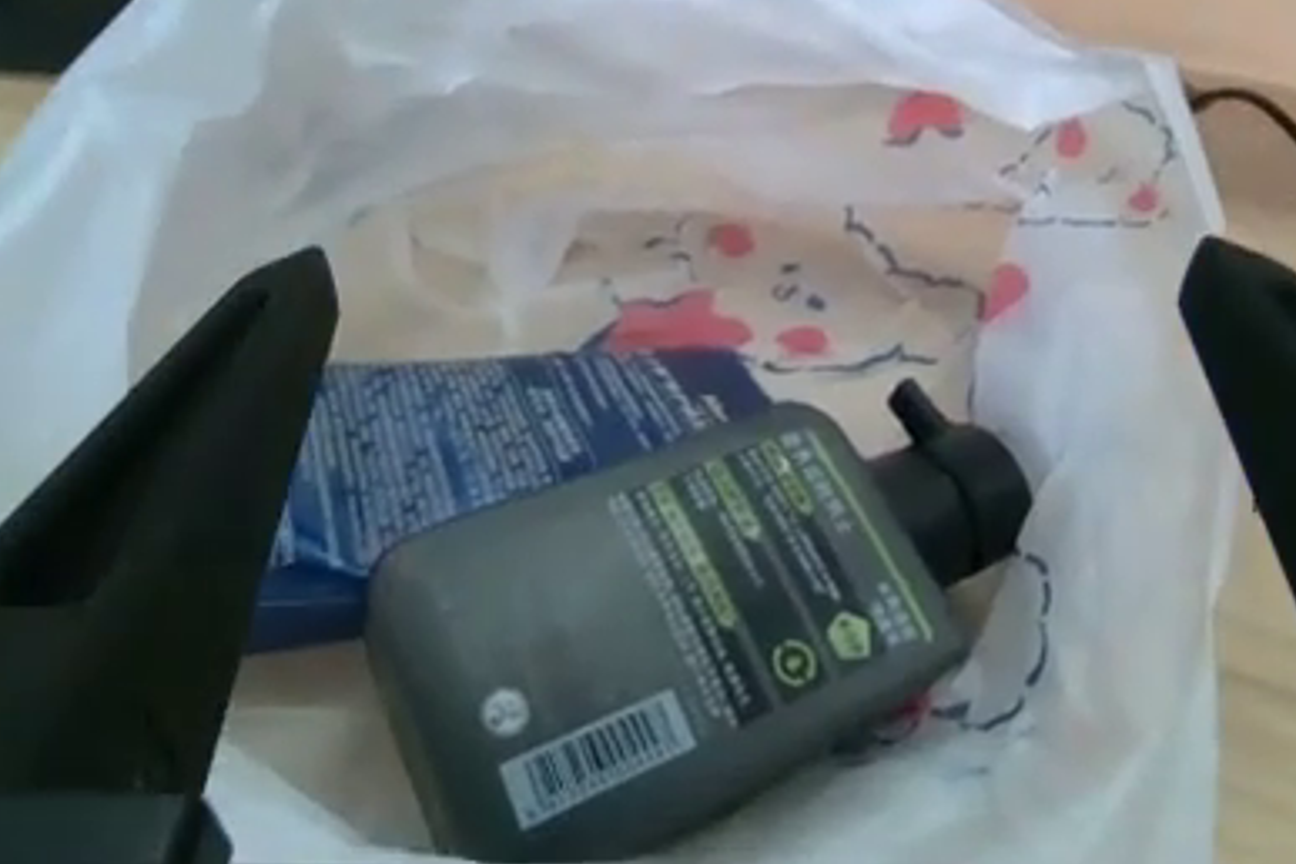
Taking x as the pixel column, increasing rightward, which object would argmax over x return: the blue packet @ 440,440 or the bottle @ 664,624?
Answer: The bottle
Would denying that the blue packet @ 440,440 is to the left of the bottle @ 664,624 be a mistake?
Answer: Yes
